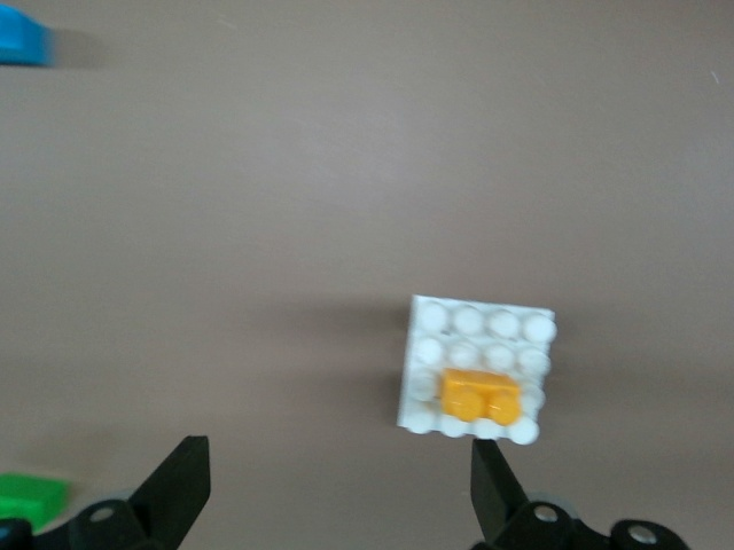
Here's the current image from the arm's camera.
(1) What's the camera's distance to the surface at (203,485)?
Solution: 148 mm
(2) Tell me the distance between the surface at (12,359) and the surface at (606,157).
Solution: 587 mm
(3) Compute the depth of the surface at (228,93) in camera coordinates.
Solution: 390 mm
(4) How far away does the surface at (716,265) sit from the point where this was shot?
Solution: 407 mm
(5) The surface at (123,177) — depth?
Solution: 400 mm
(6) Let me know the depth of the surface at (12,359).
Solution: 424 mm
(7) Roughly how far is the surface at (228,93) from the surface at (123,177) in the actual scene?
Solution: 123 mm
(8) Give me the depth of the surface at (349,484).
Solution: 439 mm
